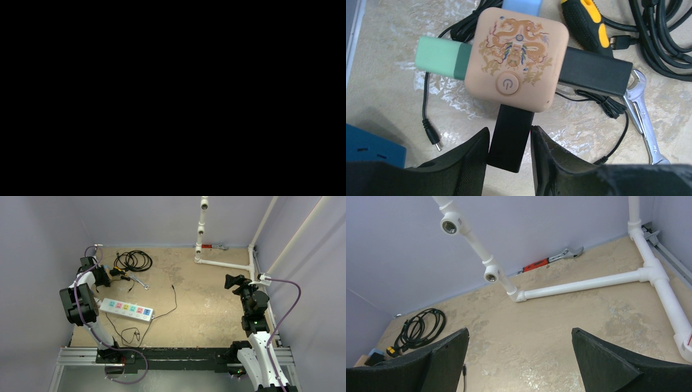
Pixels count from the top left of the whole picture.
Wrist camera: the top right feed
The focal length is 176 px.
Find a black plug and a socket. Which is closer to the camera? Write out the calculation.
Black plug: pixel (509, 139), depth ≈ 11.5 cm
Socket: pixel (517, 57), depth ≈ 9.2 cm
Comparison: 9.2 < 11.5
Closer to the camera: socket
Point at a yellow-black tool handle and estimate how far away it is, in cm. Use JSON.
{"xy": [587, 24], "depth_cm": 15.8}
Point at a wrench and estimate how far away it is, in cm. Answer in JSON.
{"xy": [643, 114], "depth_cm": 21.9}
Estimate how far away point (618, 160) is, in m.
0.235
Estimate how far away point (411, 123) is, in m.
0.172
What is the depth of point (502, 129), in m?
0.113
